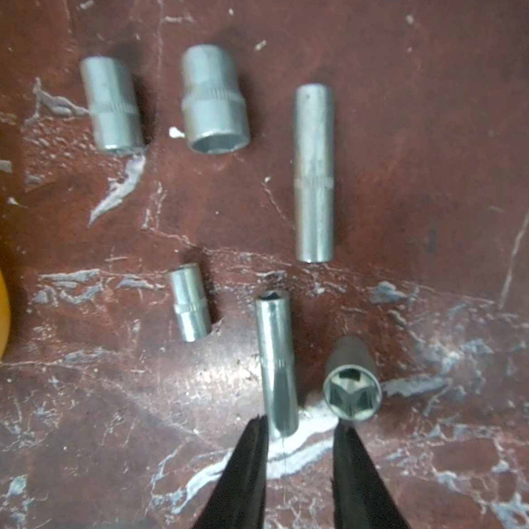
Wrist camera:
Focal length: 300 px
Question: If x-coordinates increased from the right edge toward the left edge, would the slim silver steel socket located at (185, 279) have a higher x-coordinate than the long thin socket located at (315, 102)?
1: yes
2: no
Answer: 1: yes

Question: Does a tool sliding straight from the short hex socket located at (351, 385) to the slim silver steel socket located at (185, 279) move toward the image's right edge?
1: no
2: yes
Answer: 1: no

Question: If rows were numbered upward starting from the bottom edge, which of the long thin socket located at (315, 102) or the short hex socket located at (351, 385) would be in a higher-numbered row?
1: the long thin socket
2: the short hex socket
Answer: 1: the long thin socket

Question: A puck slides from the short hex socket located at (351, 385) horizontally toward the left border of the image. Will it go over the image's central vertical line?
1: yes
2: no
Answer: 1: yes

